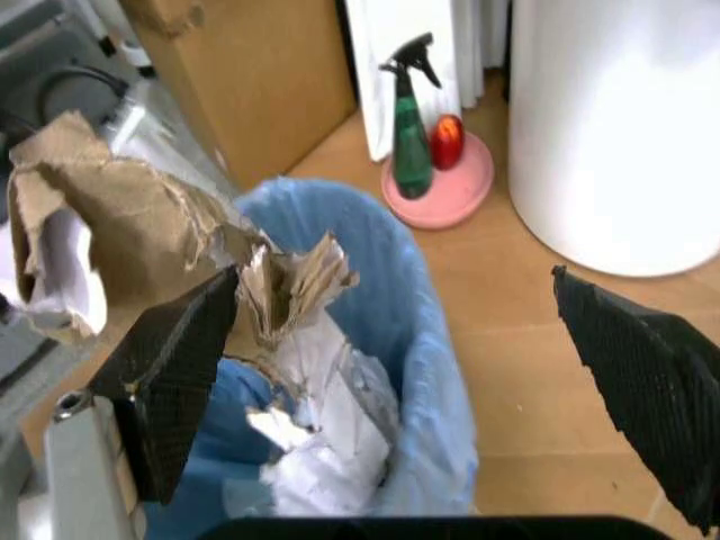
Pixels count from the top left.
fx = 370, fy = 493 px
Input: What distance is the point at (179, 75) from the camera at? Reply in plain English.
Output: 736 mm.
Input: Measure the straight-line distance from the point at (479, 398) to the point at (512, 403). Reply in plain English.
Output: Looks like 42 mm.
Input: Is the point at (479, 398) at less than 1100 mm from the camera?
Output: Yes
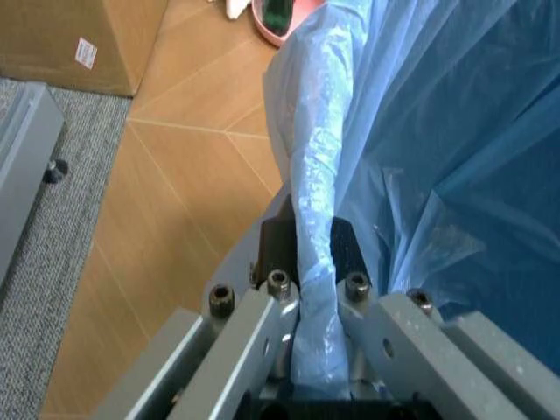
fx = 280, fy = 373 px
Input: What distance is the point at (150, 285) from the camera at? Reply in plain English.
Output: 446 mm.
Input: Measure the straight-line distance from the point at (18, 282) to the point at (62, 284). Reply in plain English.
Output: Looks like 60 mm.
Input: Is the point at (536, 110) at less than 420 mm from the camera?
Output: Yes
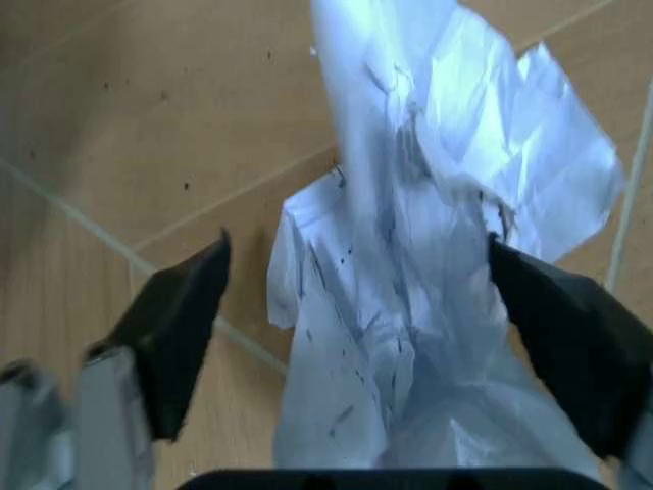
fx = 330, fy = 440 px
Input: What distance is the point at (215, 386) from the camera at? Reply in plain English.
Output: 147 mm.
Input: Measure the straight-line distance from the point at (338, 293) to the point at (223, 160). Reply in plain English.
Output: Looks like 90 mm.
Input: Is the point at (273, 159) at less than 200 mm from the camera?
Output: Yes
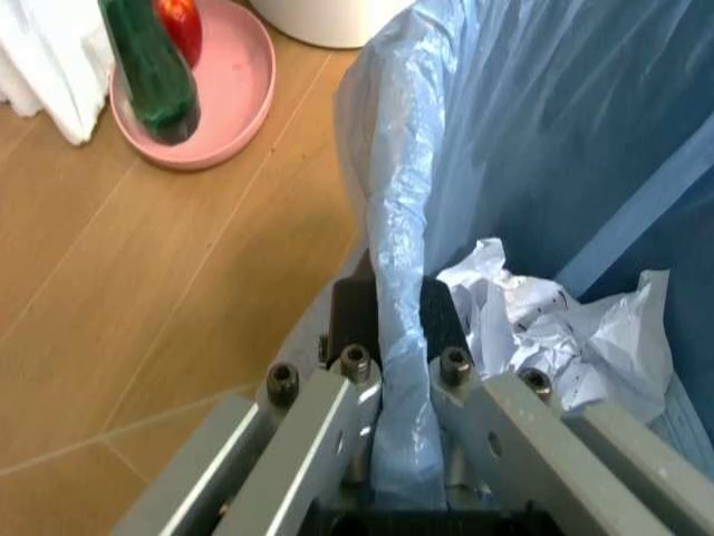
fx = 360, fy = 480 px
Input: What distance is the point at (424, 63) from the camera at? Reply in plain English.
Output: 101 mm.
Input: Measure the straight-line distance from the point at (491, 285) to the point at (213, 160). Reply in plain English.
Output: Looks like 372 mm.
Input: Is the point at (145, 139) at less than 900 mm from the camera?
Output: Yes
